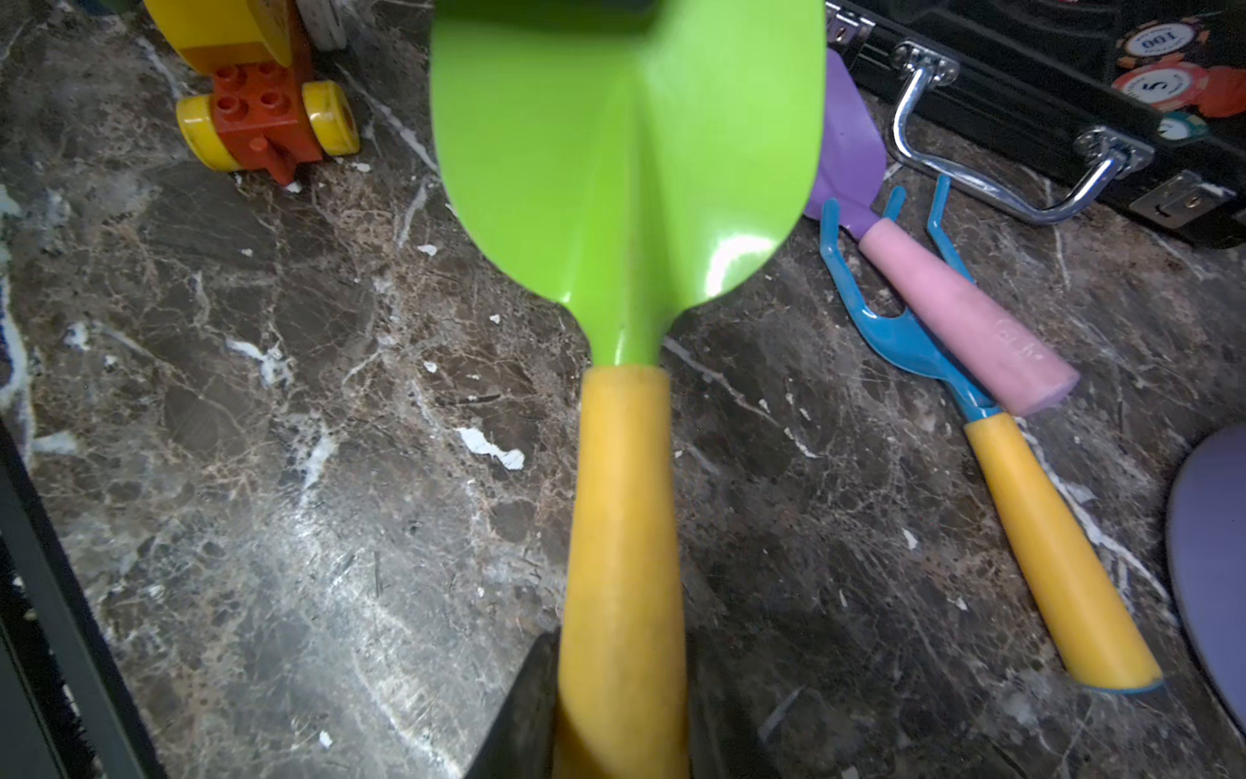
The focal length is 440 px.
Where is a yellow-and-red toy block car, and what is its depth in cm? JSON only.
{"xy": [264, 116], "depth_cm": 17.8}
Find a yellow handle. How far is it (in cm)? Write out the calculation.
Pixel: (623, 514)
Edge pixels: (568, 571), (679, 571)
Size in the image = 679 - 568 = 111 px
True size ≈ 1.8 cm
Depth = focal length * true size / size in the image = 440 * 1.8 / 111 = 7.1 cm
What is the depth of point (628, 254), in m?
0.080
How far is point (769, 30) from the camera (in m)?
0.080
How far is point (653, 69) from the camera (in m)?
0.082
